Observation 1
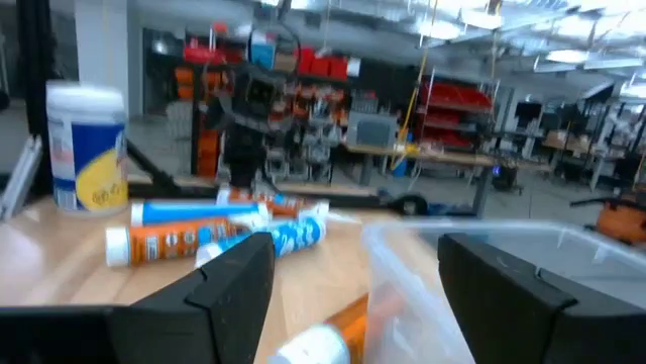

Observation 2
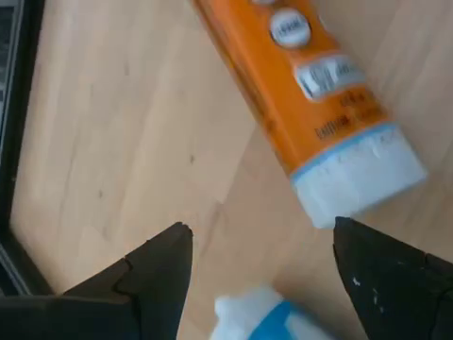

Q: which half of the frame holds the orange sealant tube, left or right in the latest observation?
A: Right
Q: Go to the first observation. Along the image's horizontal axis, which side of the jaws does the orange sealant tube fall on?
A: Left
